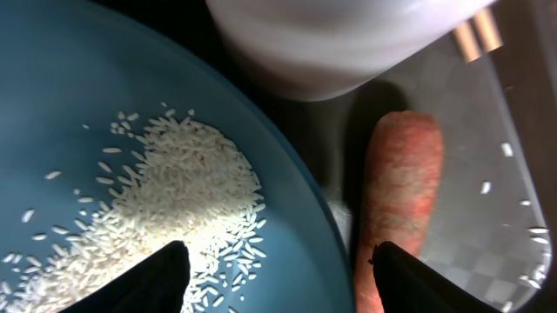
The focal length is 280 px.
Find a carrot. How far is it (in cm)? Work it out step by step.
Pixel: (405, 148)
Edge pixels: (362, 209), (430, 217)
Size in the image = √((430 − 362)² + (217 − 209)²) = 68 px
Real size ≈ 2.5 cm
Distance = focal length × real size ÷ size in the image = 280 × 2.5 ÷ 68 = 10.3 cm
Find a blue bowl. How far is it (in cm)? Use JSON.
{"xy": [90, 66], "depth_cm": 10.7}
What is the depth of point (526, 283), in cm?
13.7
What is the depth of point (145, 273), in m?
0.07
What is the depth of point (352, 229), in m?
0.13
